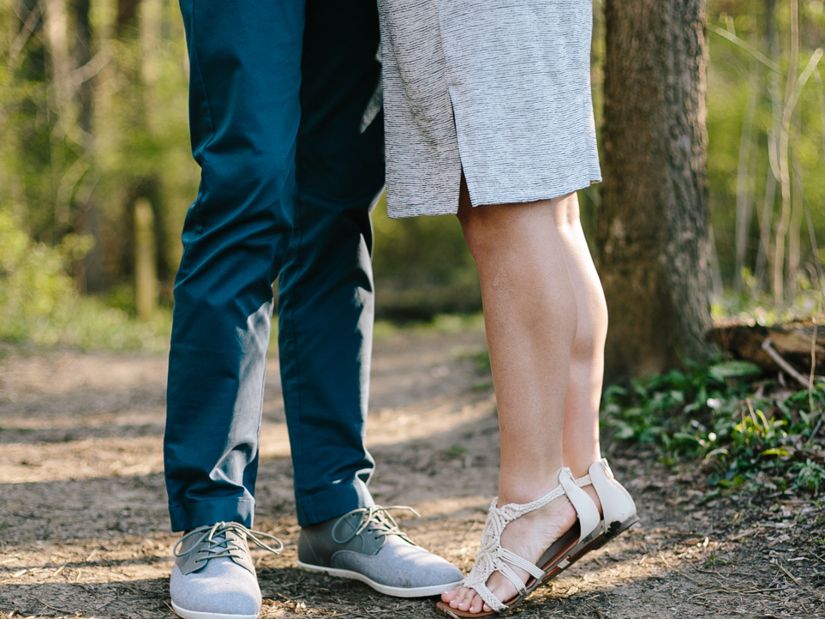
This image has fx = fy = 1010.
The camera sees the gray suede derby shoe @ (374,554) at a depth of one hundred seventeen centimetres.
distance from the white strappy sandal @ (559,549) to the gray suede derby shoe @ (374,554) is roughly twenty-two centimetres
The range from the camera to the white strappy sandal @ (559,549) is one hundred ten centimetres.
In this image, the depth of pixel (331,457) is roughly one hundred twenty centimetres.
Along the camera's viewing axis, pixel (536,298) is one hundred five centimetres out.
